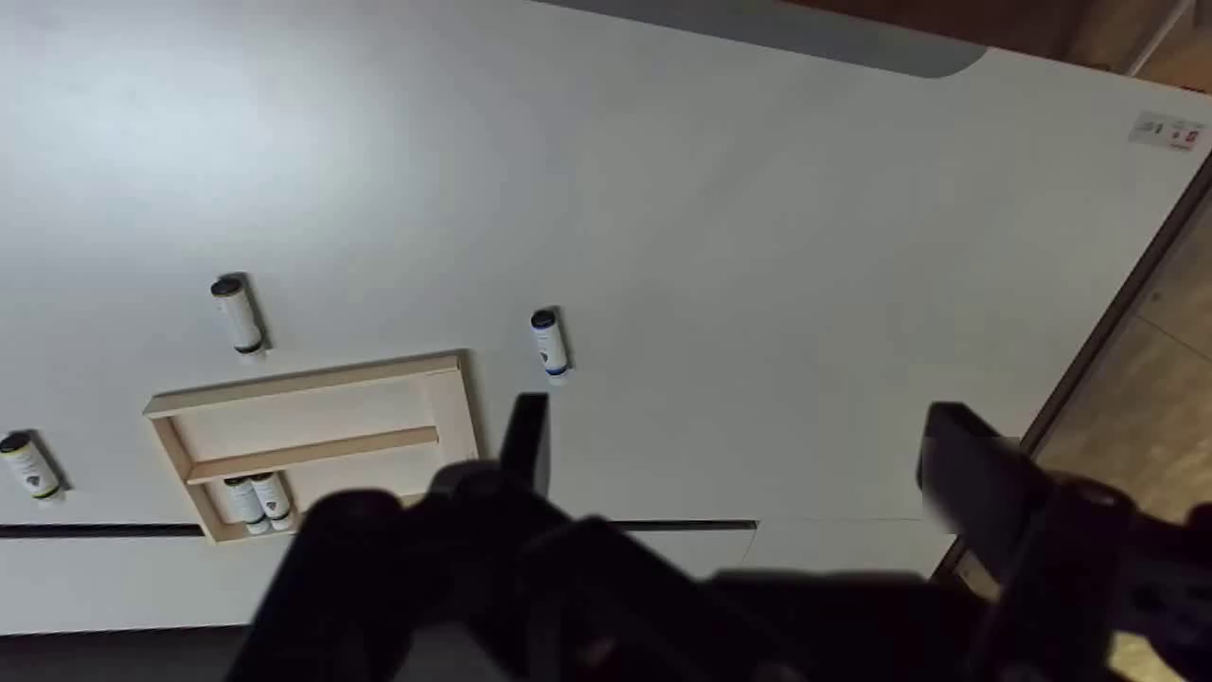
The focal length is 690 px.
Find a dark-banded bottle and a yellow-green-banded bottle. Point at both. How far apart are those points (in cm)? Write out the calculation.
Dark-banded bottle: pixel (238, 315), depth ~ 60.1 cm
Yellow-green-banded bottle: pixel (30, 467), depth ~ 64.3 cm
Offset in the image plane ~ 25.5 cm
Depth offset = 64.3 - 60.1 = 4.2 cm
Total distance = sqrt(offset in the image plane**2 + depth offset**2) = sqrt(25.5**2 + 4.2**2) = 25.8 cm
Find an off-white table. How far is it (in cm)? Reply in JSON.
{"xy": [757, 238], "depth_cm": 68.6}
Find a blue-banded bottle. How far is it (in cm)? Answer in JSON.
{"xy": [549, 343], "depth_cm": 68.1}
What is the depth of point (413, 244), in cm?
61.5
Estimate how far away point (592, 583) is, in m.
0.09
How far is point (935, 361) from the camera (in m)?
0.83
